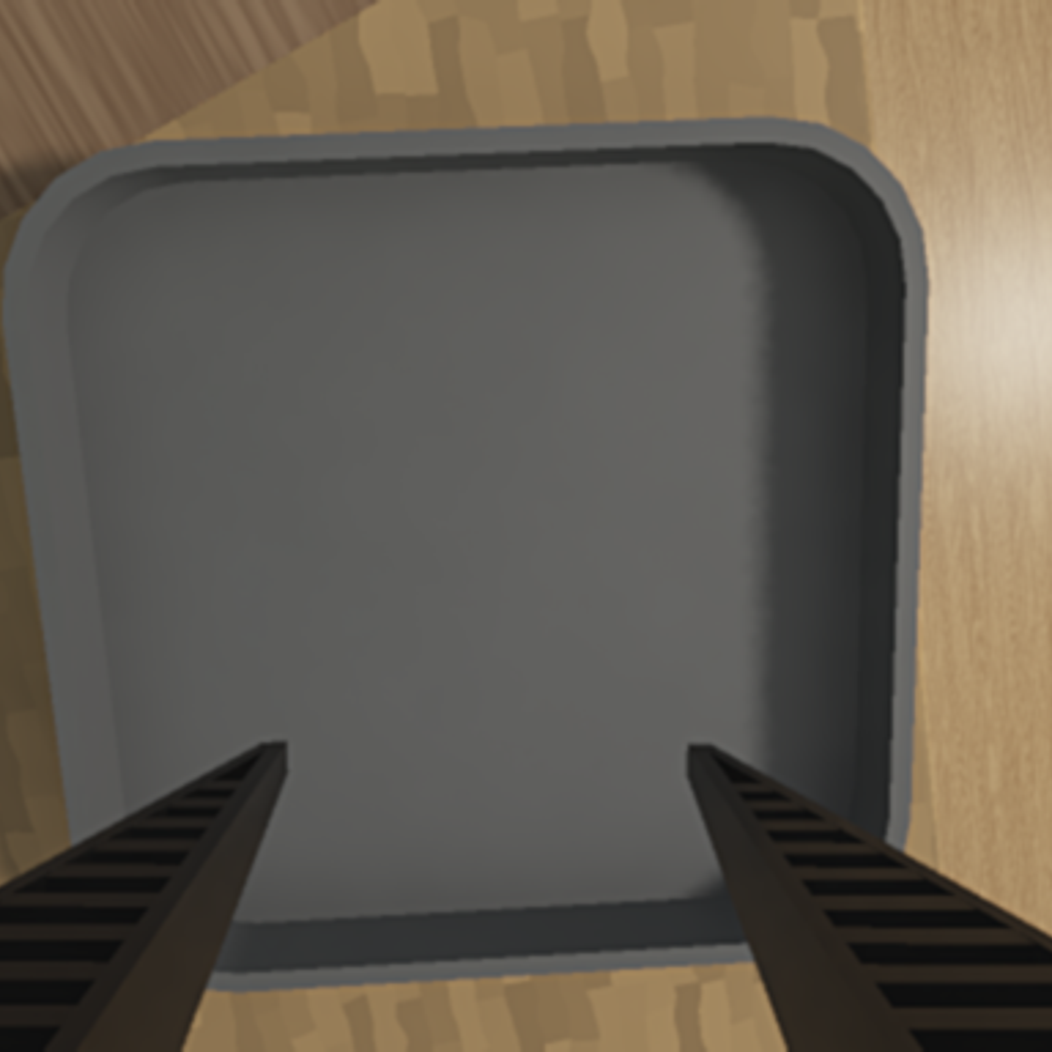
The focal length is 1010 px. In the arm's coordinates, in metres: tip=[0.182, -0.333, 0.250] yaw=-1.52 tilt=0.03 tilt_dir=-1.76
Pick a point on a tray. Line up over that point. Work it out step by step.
Tray: pixel (478, 516)
Where the gripper would land: (474, 529)
Gap right in the picture: about 0.001 m
Gap up in the picture: about 0.004 m
Picture right, in the arm's axes = (cos(yaw), sin(yaw)) = (cos(-1.52), sin(-1.52)) = (0.051, -0.999)
Picture up, in the arm's axes = (-sin(yaw), cos(yaw)) = (0.999, 0.051)
Move = gap right * picture right + gap up * picture up = 0.001 * (0.051, -0.999) + 0.004 * (0.999, 0.051) = (0.004, -0.001) m
New position = tip + move = (0.182, -0.333) + (0.004, -0.001) = (0.186, -0.334) m
Distance to move = sqrt(0.004^2 + (-0.001)^2) = 0.004 m
Lined up to begin with (within 0.02 m)? 0.004 < 0.02, so yes
